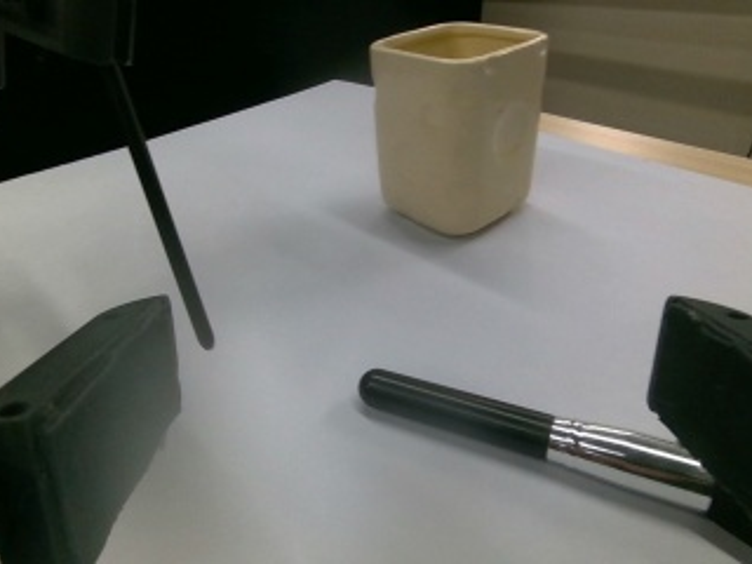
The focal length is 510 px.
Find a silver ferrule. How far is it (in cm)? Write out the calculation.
Position in the image: (647, 457)
Opposite edges: (629, 472), (637, 433)
Span in the image = √((637 − 629)² + (472 − 433)²) = 40 px
Physical span ≈ 1.4 cm
Distance from the camera = focal length × physical span / span in the image = 510 × 1.4 / 40 = 17.9 cm
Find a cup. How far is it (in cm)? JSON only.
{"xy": [457, 71], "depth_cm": 25.6}
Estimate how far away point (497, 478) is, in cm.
18.9
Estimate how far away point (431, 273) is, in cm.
29.4
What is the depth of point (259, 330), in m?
0.27
